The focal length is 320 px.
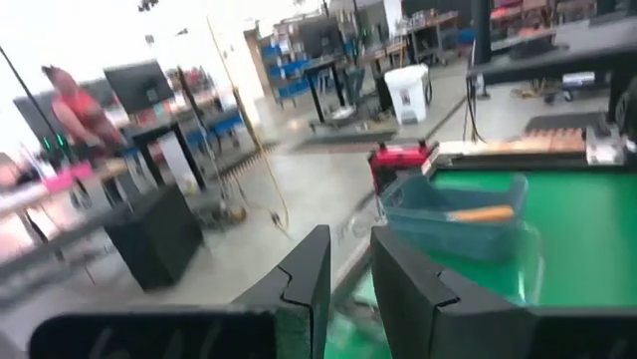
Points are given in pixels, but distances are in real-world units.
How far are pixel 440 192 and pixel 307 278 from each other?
1.886 feet

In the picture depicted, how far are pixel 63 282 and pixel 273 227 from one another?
1847mm

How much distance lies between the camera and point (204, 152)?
11.785ft

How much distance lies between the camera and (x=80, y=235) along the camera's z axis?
83.55 inches

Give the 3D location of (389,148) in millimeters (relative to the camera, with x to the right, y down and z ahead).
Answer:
(477, -239, 2250)

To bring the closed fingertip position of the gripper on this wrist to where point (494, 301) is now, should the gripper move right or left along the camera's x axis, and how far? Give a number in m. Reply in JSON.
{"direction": "right", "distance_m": 0.022}

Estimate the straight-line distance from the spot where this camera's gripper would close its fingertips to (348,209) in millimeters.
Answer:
2406

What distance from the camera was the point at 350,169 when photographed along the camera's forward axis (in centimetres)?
321.1

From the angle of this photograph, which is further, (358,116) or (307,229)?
(358,116)

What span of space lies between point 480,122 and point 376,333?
336.7 centimetres

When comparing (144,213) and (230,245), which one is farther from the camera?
(230,245)

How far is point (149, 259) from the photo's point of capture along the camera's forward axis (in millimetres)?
2136

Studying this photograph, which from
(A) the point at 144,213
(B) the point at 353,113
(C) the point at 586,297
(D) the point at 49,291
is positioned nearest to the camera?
(C) the point at 586,297

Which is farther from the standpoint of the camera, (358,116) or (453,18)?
(453,18)

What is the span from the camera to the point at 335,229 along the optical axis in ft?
7.53

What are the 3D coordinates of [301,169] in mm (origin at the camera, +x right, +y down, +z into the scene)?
(-226, -149, 3608)

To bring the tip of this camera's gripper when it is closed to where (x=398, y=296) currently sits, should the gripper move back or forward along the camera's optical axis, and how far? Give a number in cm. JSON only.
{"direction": "back", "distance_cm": 3.5}

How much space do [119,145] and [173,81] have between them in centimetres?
81.3

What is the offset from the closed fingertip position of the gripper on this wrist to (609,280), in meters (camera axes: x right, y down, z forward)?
(0.332, 0.098, 0.269)

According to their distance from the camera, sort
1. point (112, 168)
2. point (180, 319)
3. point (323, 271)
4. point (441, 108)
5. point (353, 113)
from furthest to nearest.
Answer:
1. point (353, 113)
2. point (441, 108)
3. point (112, 168)
4. point (323, 271)
5. point (180, 319)

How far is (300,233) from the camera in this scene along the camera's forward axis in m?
2.38

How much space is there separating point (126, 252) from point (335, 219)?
1.44 meters

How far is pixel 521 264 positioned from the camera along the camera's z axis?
1.443 ft

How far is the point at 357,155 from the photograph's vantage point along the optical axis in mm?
3490

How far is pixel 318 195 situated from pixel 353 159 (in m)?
0.76

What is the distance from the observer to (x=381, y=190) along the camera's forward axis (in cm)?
235.7

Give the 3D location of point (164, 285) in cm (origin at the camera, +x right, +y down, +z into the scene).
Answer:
(-108.6, 71.5, 222.0)
